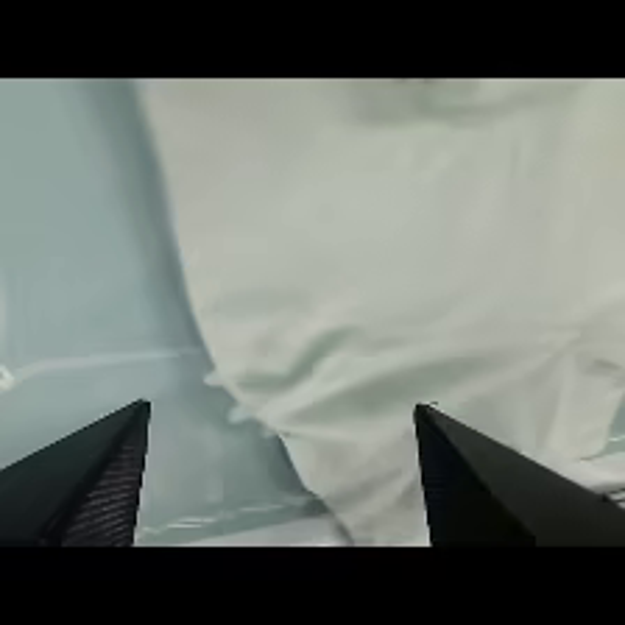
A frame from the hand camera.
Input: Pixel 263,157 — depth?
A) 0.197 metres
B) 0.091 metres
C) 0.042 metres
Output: A)
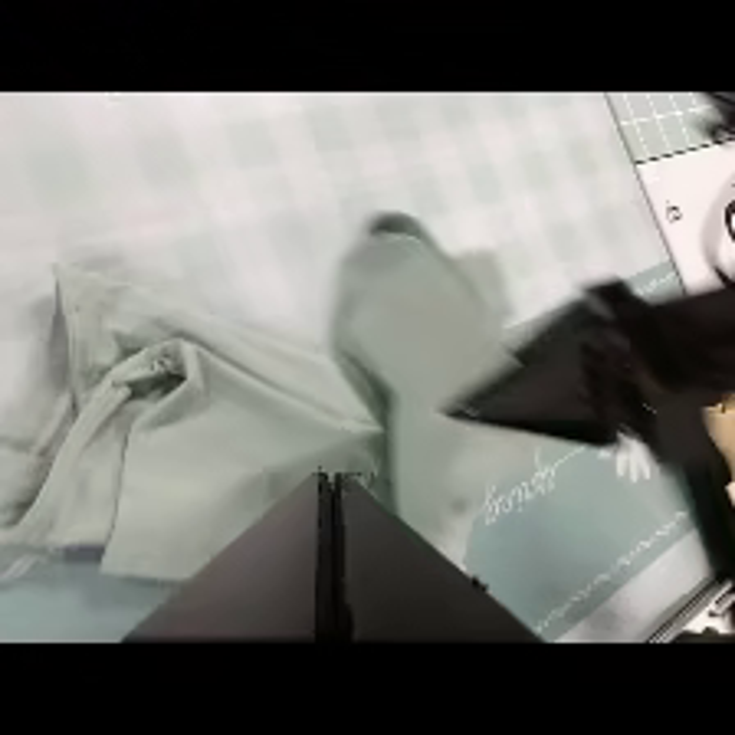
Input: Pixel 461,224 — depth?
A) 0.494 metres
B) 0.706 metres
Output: B)
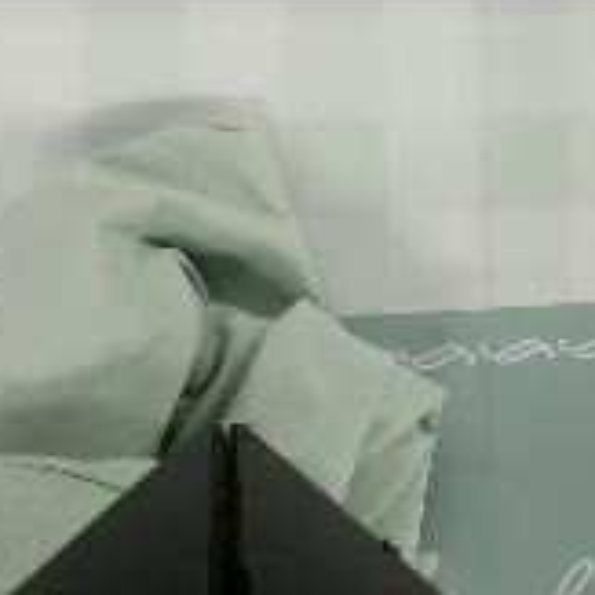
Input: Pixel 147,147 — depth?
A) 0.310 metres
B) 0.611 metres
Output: A)
